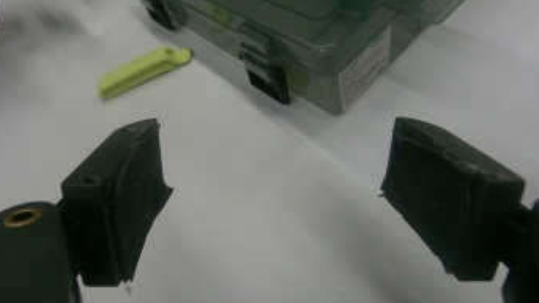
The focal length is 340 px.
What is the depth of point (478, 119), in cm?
14.6
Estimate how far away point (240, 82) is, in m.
0.20
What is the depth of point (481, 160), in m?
0.07
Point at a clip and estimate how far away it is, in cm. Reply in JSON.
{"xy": [142, 71], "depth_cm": 21.8}
